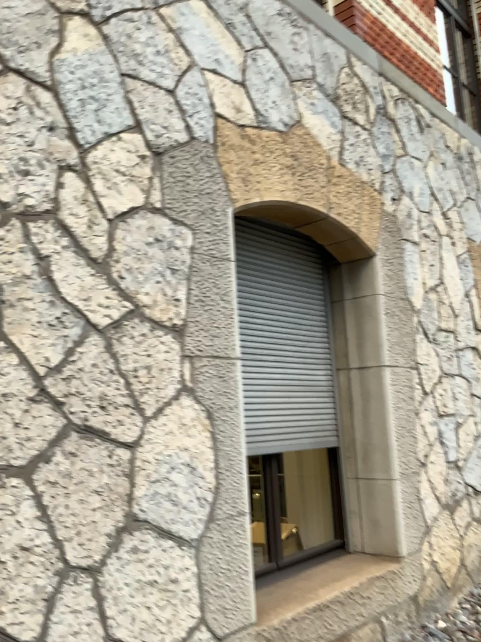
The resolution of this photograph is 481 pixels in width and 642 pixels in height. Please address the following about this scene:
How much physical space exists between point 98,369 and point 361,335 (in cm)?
209

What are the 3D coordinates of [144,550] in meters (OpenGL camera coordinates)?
(-0.34, -0.82, -2.18)

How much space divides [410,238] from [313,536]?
2133 mm

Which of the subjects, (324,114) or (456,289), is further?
(456,289)

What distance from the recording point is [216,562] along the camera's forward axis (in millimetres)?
2449

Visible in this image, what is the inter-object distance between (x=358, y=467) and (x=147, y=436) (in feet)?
6.21

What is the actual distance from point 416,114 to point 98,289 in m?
3.48

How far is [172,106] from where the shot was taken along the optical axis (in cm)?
265

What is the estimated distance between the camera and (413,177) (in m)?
4.49

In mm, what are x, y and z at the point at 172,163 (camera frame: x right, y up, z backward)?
(-289, 672, -2602)

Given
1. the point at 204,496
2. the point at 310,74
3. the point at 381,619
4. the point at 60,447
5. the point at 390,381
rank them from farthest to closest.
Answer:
the point at 390,381, the point at 310,74, the point at 381,619, the point at 204,496, the point at 60,447

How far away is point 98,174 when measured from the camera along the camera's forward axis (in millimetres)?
2272

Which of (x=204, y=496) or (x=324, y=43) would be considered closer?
(x=204, y=496)

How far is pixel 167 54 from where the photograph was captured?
8.76ft

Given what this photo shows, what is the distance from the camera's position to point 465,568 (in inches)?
167

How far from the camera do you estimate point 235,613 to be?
249cm

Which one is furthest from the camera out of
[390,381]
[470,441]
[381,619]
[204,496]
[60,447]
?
[470,441]

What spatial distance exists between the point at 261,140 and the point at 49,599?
7.40ft

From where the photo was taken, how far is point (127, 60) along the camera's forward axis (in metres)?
2.48

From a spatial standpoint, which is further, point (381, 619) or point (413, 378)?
point (413, 378)

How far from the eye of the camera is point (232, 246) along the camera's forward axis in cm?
337

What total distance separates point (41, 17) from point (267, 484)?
8.06ft

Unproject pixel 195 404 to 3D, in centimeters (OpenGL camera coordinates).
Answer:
(-18, -34, -249)
